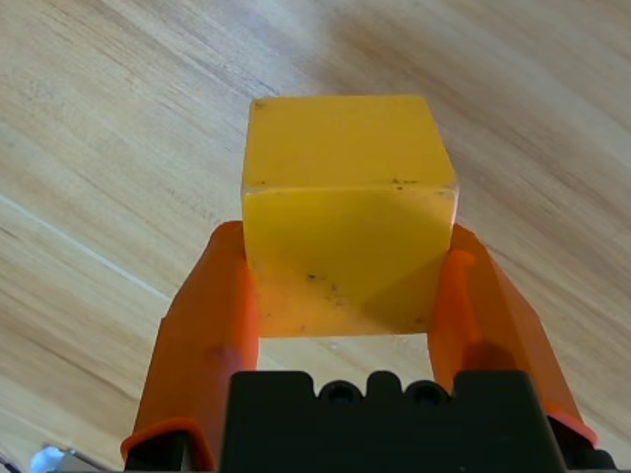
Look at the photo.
Tell me the distance from the viewpoint to the yellow cube seen at (347,230). I need it in inches. A rough figure will do.
Approximately 5 inches.

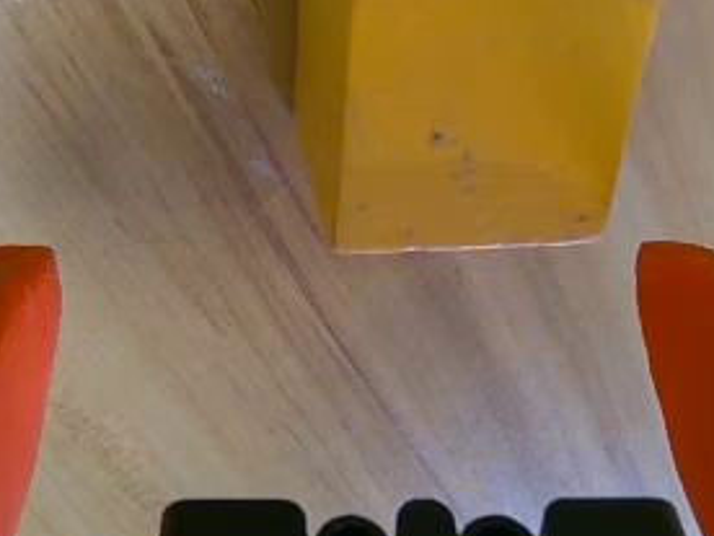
Tell me the distance from the viewpoint to the yellow cube seen at (469,97). I need it in inches. A rough figure will do.
Approximately 5 inches.

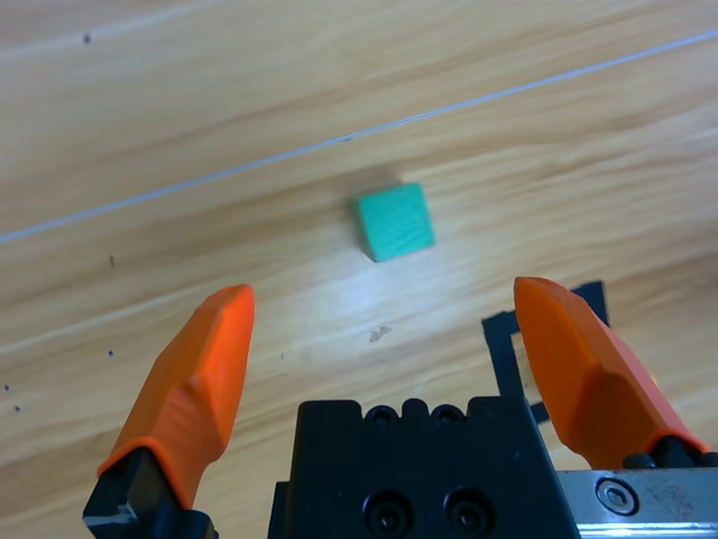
Tell me the distance from the viewpoint to the point at (503,247). I need it in inches. A rough figure will do.
Approximately 13 inches.

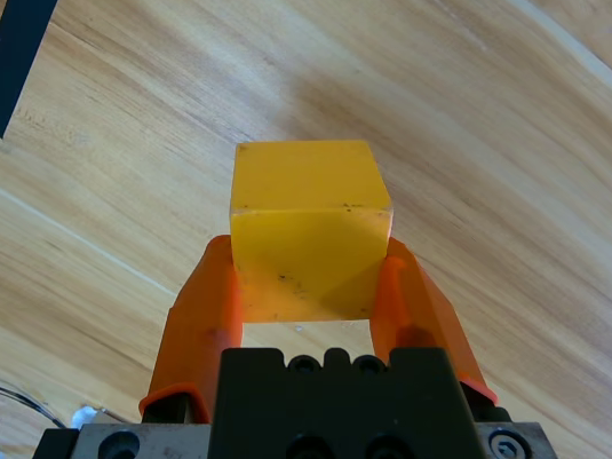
Tell me the distance from the viewpoint to the yellow cube seen at (309,239). I need it in inches. A rough figure will do.
Approximately 5 inches.

